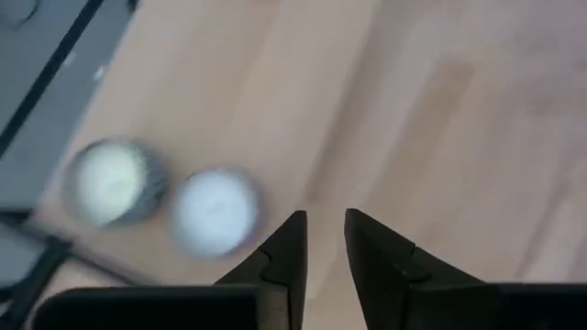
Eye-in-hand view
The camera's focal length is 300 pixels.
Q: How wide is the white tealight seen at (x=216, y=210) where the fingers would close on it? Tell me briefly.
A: 5 cm or so.
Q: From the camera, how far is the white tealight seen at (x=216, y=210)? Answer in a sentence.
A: Its depth is about 19 cm.
